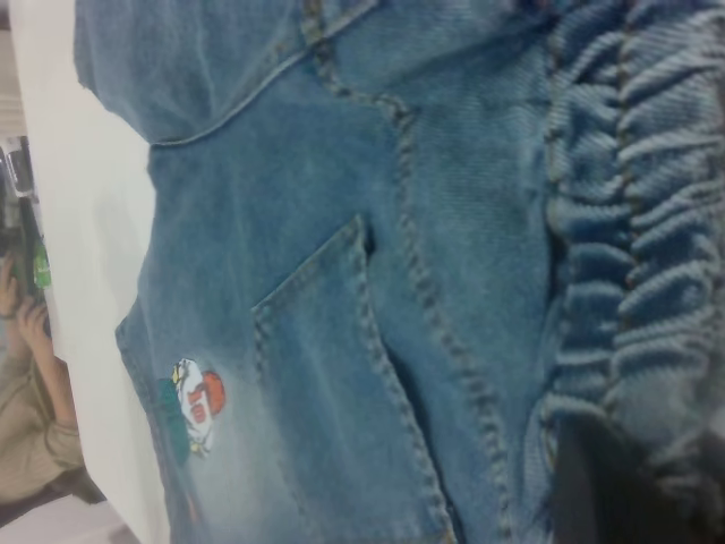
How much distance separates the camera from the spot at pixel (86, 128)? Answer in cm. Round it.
Roughly 64 cm
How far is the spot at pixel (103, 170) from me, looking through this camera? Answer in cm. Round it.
Roughly 62 cm
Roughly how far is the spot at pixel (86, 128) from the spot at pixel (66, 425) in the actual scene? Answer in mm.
Roughly 1617 mm
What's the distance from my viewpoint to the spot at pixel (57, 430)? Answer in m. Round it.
Roughly 2.03 m
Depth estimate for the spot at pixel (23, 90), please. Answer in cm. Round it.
Roughly 89 cm
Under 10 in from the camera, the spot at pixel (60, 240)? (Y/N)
N
